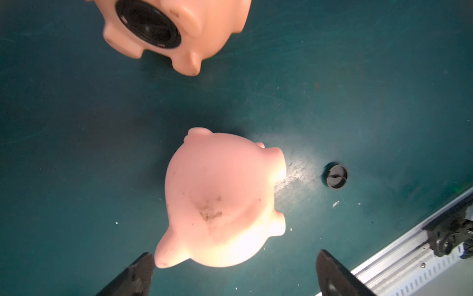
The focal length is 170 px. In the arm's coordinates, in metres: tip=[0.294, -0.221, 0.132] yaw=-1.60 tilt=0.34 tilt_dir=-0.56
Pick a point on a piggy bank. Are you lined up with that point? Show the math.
Piggy bank: pixel (224, 173)
Going straight down, the gripper lands at: (228, 223)
Gap right in the image ≈ -0.002 m
Gap up in the image ≈ 0.033 m
Image right, in the arm's axes = (cos(yaw), sin(yaw)) = (cos(-1.60), sin(-1.60)) = (-0.029, -1.000)
Image up, in the arm's axes = (-sin(yaw), cos(yaw)) = (1.000, -0.029)
Move = gap right · image right + gap up · image up = -0.002 · (-0.029, -1.000) + 0.033 · (1.000, -0.029) = (0.033, 0.001) m
Goal = tip + move = (0.294, -0.221) + (0.033, 0.001) = (0.327, -0.220) m
Length of the move = √(0.033² + 0.001²) = 0.033 m
Lined up (within 0.02 m)? 0.033 ≥ 0.02, so no
